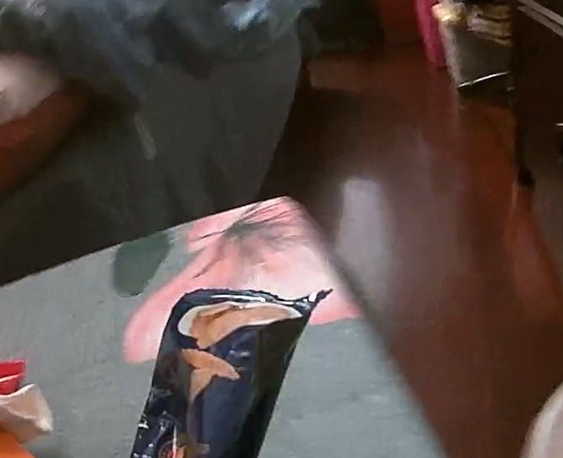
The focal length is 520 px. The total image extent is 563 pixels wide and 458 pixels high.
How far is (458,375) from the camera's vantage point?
90.3 centimetres

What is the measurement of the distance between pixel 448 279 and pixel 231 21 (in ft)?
2.349

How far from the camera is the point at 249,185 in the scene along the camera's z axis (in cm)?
112.0

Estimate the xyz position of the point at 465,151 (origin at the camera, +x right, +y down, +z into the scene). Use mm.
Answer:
(601, -274, 1603)

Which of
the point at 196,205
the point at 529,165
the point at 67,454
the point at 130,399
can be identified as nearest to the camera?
the point at 67,454

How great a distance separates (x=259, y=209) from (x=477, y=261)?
0.904 meters

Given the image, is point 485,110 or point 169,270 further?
point 485,110

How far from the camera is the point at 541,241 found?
1.176m

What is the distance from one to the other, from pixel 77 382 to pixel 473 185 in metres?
1.362

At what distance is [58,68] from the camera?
51.8 cm

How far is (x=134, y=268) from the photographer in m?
0.364

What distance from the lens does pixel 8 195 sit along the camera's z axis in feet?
1.830

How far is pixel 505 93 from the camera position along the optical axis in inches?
72.38

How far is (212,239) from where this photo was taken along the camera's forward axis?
377 mm

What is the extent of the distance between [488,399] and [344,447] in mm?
752

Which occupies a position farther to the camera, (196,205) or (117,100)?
(196,205)

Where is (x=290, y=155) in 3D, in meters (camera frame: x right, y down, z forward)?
(0.035, -0.254, 1.761)

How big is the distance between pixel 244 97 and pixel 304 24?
106.0 centimetres

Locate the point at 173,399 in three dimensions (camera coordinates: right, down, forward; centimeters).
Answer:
(-2.7, 4.2, 12.1)

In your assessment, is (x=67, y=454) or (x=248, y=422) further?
(x=67, y=454)

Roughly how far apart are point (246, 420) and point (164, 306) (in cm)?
23.0

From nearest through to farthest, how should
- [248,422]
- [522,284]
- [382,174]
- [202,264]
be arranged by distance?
[248,422], [202,264], [522,284], [382,174]

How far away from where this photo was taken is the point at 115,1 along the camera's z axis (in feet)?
1.850
